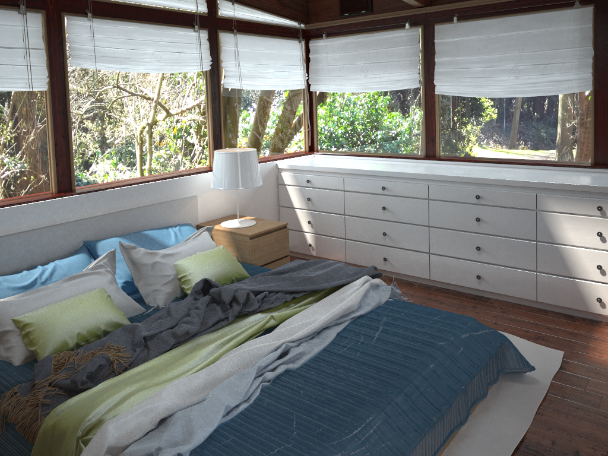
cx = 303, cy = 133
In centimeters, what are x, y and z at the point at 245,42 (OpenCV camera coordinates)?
(-53, -83, 472)

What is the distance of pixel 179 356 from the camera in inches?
89.9

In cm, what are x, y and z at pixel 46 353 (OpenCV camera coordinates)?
(-118, 101, 237)

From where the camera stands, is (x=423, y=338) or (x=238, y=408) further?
(x=423, y=338)

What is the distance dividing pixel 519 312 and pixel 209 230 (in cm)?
223

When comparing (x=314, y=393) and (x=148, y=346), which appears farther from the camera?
(x=148, y=346)

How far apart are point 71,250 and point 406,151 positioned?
295 cm

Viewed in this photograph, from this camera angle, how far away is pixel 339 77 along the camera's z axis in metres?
5.13

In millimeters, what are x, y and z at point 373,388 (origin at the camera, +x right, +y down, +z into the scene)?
(281, 1033, 2107)

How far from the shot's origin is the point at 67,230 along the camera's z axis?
130 inches

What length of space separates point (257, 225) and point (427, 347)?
187cm

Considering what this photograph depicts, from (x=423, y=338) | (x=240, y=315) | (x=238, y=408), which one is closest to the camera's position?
(x=238, y=408)

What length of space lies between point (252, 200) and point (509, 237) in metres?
2.17

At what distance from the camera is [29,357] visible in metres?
2.43

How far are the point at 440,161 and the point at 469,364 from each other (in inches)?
90.5

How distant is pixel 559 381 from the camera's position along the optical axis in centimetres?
265

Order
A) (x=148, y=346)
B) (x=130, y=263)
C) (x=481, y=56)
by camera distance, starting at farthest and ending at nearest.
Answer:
(x=481, y=56)
(x=130, y=263)
(x=148, y=346)

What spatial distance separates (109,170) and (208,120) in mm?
994

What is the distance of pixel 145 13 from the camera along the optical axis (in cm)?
392

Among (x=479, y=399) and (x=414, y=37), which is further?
(x=414, y=37)

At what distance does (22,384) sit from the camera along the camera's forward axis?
218 centimetres

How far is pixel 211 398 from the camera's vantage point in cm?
191

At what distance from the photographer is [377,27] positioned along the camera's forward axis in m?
4.93
